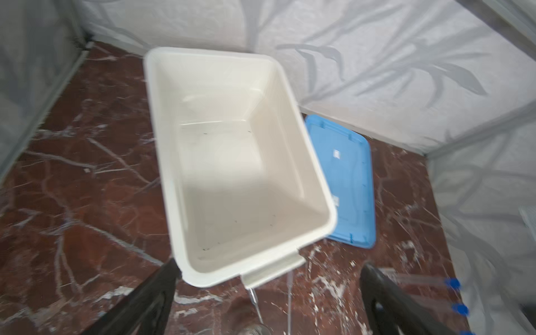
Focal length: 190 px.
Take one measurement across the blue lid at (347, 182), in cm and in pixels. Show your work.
True size ≈ 34.8 cm
Opposite edges: (335, 123), (360, 246)
Apparent size = sqrt((360 - 335)^2 + (246 - 123)^2) = 126 px
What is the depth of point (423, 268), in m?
0.557
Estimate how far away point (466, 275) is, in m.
0.624
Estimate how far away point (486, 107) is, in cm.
57.8
